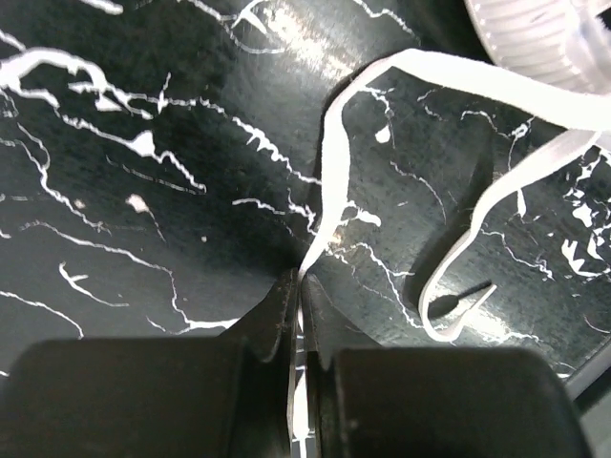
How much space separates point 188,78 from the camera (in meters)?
0.115

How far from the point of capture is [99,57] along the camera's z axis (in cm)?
10.8

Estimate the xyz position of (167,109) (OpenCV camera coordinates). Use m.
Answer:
(-0.044, -0.039, 0.117)

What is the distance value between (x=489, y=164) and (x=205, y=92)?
0.112 metres

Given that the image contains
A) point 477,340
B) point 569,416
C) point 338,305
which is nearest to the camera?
point 569,416

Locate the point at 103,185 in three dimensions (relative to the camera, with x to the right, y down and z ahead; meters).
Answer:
(-0.068, -0.016, 0.123)

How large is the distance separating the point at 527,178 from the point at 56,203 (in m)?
0.168

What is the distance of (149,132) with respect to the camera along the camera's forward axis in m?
0.119

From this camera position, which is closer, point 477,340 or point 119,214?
point 119,214

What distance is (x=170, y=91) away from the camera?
0.115 metres

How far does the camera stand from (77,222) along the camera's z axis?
0.126m

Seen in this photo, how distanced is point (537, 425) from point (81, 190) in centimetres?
13.4

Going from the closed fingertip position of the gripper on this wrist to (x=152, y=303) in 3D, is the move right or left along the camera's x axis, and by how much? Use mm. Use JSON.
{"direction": "left", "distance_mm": 59}

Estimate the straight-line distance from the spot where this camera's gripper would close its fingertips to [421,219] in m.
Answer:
0.055

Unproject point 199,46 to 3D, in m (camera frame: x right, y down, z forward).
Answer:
(-0.033, -0.056, 0.111)

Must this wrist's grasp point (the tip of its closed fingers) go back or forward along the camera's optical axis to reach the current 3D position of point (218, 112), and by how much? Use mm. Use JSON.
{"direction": "back", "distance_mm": 29}

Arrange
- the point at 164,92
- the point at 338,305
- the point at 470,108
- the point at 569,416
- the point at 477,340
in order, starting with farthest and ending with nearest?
1. the point at 477,340
2. the point at 338,305
3. the point at 470,108
4. the point at 164,92
5. the point at 569,416

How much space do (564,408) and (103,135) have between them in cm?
12.9

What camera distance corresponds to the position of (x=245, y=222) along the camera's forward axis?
139mm

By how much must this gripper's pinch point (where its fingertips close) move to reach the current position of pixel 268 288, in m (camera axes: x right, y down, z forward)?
(-0.014, 0.004, 0.004)

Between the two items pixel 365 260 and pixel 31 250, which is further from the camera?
pixel 365 260

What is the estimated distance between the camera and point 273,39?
11.5 cm

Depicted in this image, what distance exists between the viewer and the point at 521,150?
0.150 meters

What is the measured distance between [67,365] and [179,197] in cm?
10.2

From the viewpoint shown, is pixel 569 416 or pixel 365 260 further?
pixel 365 260

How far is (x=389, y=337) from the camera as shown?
0.180 metres
